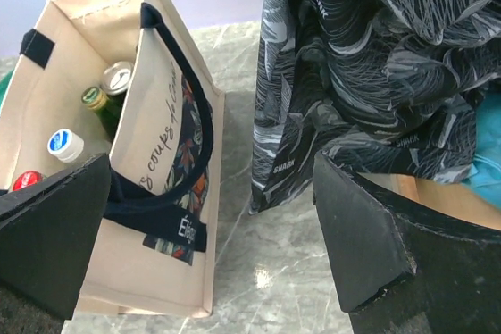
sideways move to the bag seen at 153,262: 64 millimeters to the left
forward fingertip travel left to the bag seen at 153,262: 31 millimeters
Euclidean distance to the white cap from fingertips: 261 millimeters
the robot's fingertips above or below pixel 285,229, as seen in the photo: above
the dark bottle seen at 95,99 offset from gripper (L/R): 148 millimeters to the left
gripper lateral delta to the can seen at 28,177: 162 millimeters to the left
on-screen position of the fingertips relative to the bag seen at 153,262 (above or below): above
